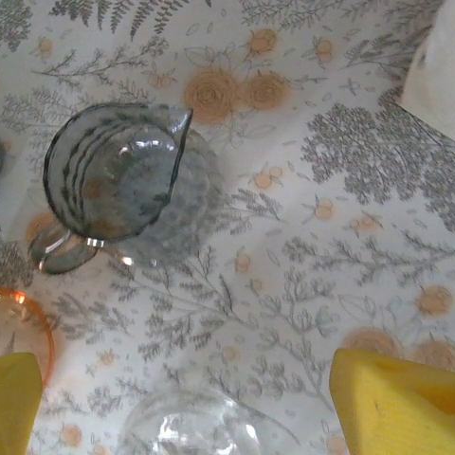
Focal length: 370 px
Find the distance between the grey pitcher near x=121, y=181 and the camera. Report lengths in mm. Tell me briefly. Approximately 297 millimeters.
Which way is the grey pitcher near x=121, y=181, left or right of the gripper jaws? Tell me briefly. Left, I think.
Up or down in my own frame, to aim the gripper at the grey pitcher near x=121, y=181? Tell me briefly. Move down.
